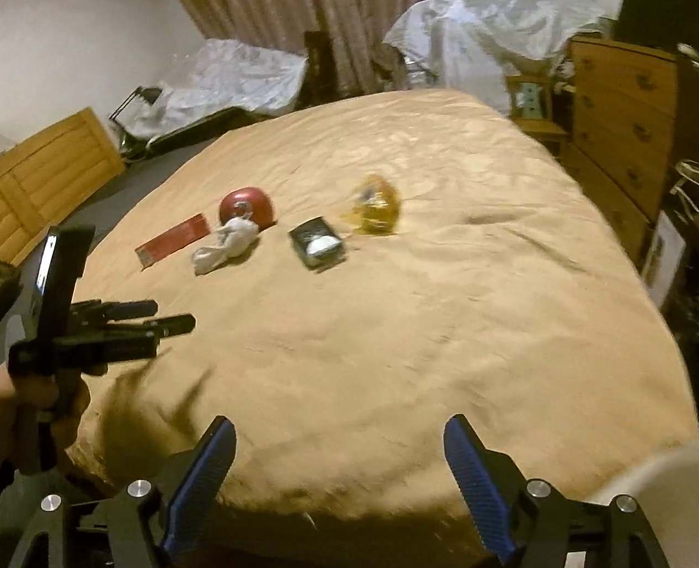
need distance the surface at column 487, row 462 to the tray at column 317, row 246 30.9 cm
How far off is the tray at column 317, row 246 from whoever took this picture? 36.7 cm
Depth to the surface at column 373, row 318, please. 29.2 cm
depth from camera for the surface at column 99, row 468 24.9 cm
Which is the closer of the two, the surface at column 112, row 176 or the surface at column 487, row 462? the surface at column 487, row 462
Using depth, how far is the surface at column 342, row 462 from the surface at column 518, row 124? 184.1 cm
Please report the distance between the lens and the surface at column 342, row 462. 20.2 cm
